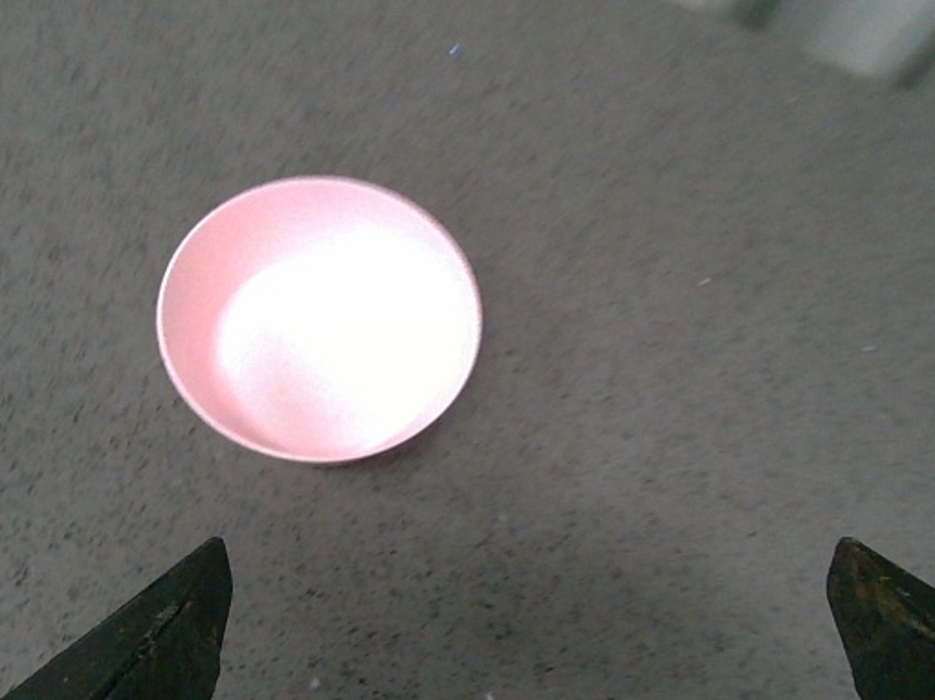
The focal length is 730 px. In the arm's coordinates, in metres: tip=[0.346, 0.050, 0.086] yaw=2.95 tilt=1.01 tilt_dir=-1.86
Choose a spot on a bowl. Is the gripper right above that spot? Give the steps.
Bowl: at (321, 317)
Going straight down, the gripper lands at: (385, 689)
Offset right in the picture ≈ -0.039 m
Offset up in the picture ≈ 0.151 m
Picture right, in the arm's axes = (cos(yaw), sin(yaw)) = (cos(2.95), sin(2.95)) = (-0.982, 0.190)
Picture up, in the arm's axes = (-sin(yaw), cos(yaw)) = (-0.190, -0.982)
Move = offset right × picture right + offset up × picture up = -0.039 × (-0.982, 0.190) + 0.151 × (-0.190, -0.982) = (0.010, -0.156) m
Target = tip + move = (0.346, 0.050) + (0.010, -0.156) = (0.356, -0.106) m
Length of the move = √(0.010² + (-0.156)²) = 0.156 m
Lined up (within 0.02 m)? 0.156 ≥ 0.02, so no
